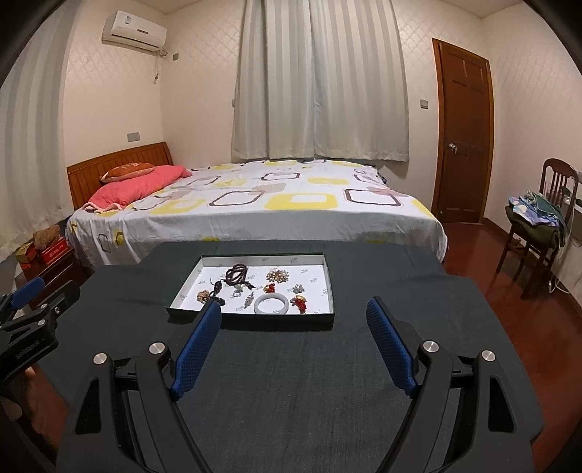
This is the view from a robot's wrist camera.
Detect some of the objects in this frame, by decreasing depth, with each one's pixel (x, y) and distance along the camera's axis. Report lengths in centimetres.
pink pillow: [118, 195], 104.3 cm
bed: [313, 199], 80.6 cm
shallow white box: [310, 271], 52.7 cm
red brooch: [299, 301], 43.4 cm

